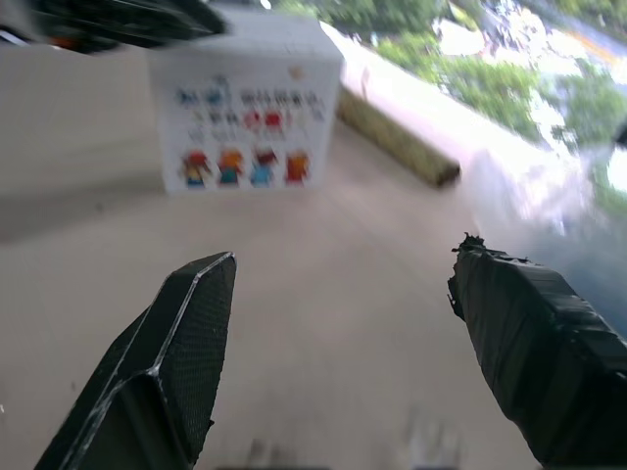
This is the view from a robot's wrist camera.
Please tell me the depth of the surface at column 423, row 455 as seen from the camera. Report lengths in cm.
The distance between the lens and the surface at column 423, row 455 is 23.9 cm.
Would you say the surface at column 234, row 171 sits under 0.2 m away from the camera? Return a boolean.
False
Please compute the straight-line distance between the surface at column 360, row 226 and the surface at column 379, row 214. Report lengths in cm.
distance from the surface at column 360, row 226 to the surface at column 379, row 214 is roughly 3.6 cm
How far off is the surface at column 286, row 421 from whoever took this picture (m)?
The surface at column 286, row 421 lies at roughly 0.242 m from the camera.
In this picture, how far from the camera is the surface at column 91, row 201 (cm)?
The camera sees the surface at column 91, row 201 at a depth of 36.5 cm.
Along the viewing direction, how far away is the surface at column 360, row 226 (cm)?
From the lens, the surface at column 360, row 226 is about 40.9 cm away.
